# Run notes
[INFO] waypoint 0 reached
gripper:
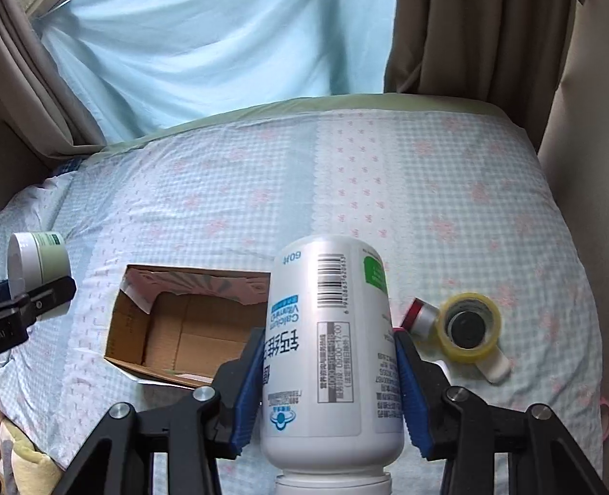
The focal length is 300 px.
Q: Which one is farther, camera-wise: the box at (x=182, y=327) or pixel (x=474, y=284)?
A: the box at (x=182, y=327)
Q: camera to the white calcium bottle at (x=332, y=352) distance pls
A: 82 millimeters
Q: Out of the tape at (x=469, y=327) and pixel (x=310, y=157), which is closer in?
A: the tape at (x=469, y=327)
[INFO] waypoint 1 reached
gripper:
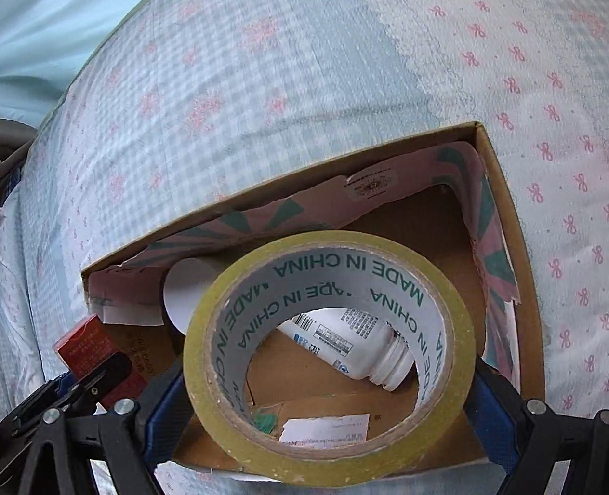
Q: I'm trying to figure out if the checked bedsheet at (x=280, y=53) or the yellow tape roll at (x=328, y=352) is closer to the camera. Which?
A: the yellow tape roll
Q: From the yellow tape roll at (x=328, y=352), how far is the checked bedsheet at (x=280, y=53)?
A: 261 millimeters
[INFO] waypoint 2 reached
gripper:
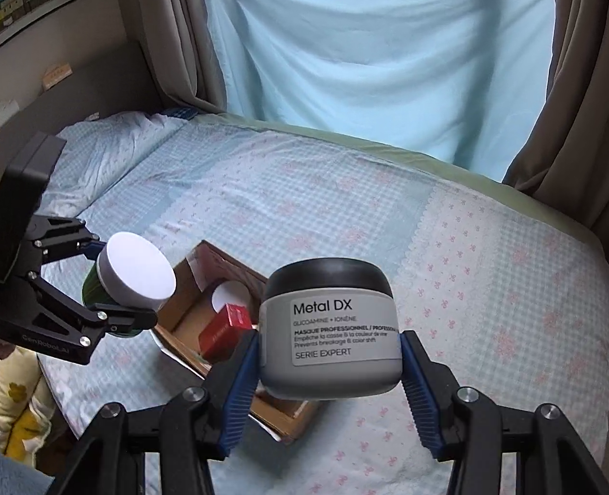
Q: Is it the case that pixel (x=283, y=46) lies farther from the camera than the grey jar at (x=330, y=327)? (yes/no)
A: yes
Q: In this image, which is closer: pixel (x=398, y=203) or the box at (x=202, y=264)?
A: the box at (x=202, y=264)
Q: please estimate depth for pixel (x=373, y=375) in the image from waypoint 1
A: 178 millimeters
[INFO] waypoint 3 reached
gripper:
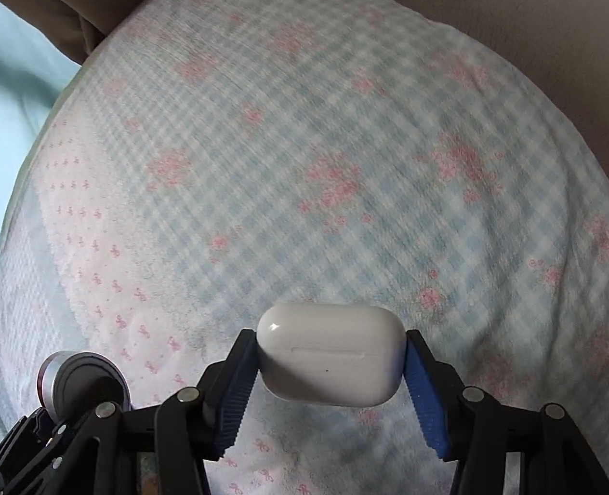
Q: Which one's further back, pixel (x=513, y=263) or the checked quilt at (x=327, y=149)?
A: the checked quilt at (x=327, y=149)
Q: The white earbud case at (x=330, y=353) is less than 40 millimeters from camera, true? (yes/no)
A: no
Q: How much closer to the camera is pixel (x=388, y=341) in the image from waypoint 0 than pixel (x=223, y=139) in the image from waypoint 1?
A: 168 millimeters
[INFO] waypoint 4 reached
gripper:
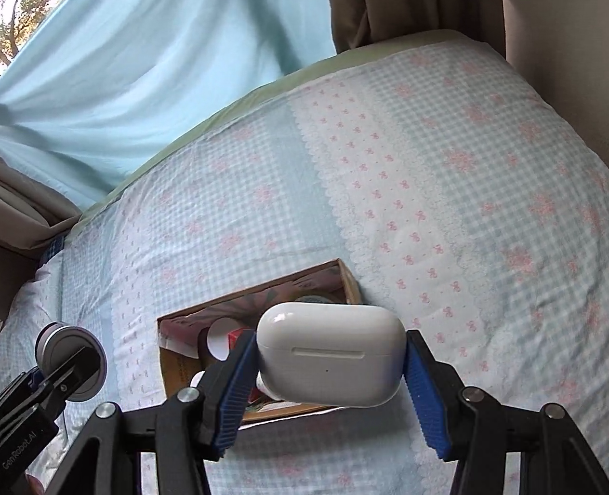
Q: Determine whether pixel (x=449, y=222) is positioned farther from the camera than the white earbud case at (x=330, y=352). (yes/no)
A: yes
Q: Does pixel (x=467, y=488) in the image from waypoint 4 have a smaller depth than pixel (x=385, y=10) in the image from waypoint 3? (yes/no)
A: yes
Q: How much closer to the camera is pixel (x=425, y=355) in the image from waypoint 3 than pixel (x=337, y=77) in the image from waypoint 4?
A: 498 millimeters
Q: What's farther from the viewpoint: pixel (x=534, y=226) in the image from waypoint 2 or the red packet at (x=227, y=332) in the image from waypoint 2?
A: pixel (x=534, y=226) in the image from waypoint 2
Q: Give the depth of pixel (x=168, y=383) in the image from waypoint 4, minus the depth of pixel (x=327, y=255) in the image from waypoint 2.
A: -179 millimeters
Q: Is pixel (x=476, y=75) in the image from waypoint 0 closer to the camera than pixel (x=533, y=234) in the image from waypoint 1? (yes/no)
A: no
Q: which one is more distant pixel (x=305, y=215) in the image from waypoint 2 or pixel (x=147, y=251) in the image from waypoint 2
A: pixel (x=305, y=215) in the image from waypoint 2
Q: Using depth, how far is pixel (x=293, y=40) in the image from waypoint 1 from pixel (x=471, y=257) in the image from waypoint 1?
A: 247 millimeters
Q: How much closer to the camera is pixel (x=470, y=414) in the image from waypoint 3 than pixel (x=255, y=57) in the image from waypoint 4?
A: 728 millimeters
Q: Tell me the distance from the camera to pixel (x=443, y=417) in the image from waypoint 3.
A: 59 millimeters
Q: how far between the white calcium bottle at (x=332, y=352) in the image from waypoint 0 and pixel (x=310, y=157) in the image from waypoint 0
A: 574 millimeters
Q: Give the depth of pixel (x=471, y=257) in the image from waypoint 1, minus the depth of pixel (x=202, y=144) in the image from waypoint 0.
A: -540 millimeters
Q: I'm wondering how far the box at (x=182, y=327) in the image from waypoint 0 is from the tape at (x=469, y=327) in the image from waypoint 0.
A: 462 millimeters
